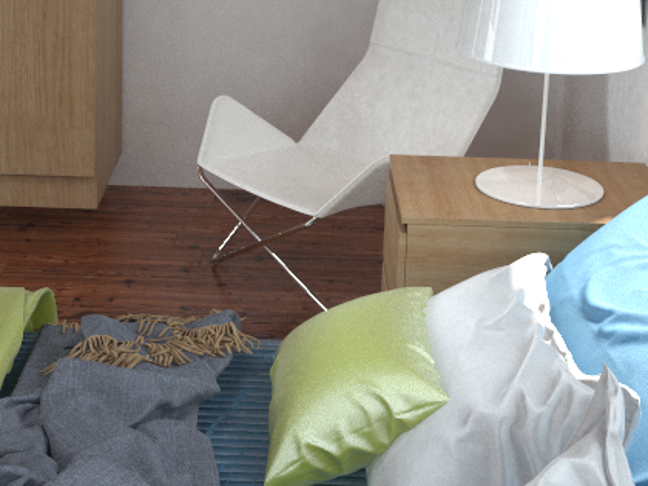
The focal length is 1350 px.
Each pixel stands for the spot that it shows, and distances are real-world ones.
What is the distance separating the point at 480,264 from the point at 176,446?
0.90 m

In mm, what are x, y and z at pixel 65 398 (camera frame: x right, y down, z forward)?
(-406, 240, 2170)

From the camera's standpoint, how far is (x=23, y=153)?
3836 mm

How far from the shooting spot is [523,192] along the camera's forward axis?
295 cm

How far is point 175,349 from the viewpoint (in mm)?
2525

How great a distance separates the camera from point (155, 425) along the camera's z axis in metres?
2.23

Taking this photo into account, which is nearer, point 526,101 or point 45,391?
point 45,391

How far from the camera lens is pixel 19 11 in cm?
369

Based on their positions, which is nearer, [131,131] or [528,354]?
[528,354]

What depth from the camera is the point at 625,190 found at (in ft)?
9.94

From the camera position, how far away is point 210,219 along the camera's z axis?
167 inches

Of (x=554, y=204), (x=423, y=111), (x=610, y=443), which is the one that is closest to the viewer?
(x=610, y=443)

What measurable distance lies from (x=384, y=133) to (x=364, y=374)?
5.69ft

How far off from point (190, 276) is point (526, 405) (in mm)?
1885

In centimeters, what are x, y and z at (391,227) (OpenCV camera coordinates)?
(15, -4, 306)

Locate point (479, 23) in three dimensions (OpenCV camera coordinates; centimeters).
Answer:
(33, -46, 279)

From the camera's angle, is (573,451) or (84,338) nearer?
(573,451)

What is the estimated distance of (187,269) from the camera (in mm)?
3855

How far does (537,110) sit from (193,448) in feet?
8.27

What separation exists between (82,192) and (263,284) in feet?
1.99

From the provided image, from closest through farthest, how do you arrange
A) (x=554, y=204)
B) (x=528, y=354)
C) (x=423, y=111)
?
(x=528, y=354) → (x=554, y=204) → (x=423, y=111)

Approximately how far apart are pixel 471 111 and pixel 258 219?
896 millimetres

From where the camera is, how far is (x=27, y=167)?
3852mm
